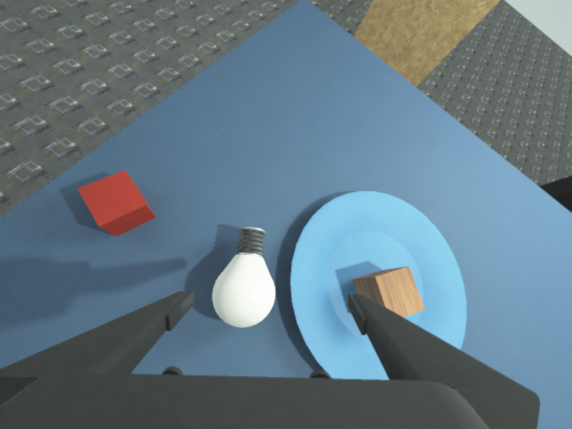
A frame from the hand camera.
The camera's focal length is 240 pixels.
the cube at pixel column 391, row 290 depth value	23.4 cm
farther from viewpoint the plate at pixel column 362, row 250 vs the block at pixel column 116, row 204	the plate
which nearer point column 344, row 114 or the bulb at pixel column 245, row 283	the bulb at pixel column 245, row 283
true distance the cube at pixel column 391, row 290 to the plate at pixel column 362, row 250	6.2 cm
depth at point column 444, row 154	38.3 cm
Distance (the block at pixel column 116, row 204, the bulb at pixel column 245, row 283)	12.5 cm
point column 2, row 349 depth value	18.3 cm
